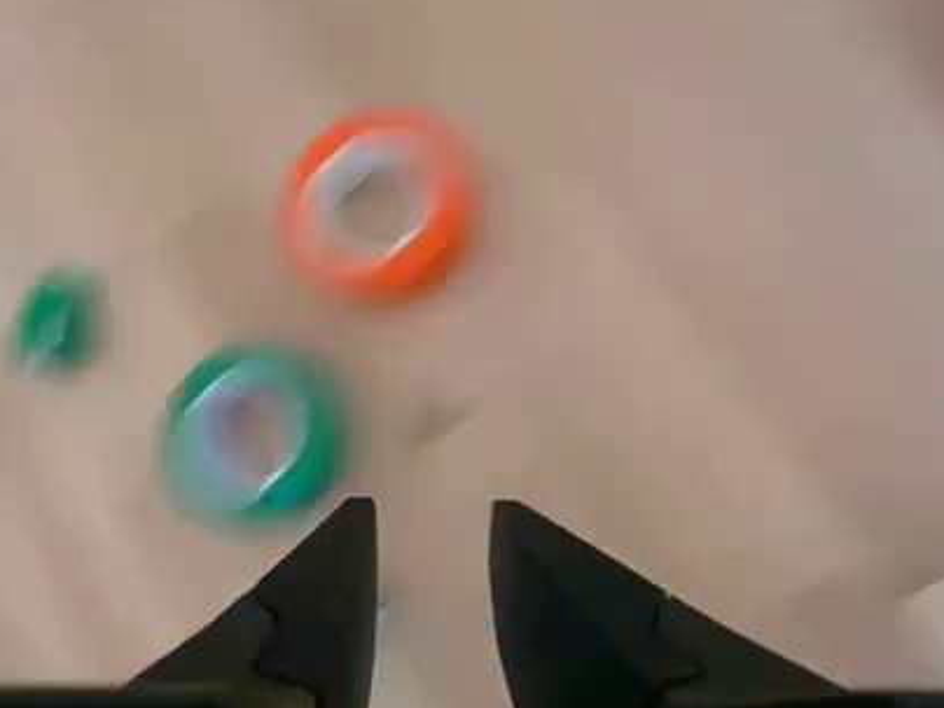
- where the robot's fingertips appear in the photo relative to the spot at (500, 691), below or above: above
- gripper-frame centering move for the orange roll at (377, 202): 0.007 metres left; 0.027 metres up
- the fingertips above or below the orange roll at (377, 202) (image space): below
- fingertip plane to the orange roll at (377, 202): 0.192 metres
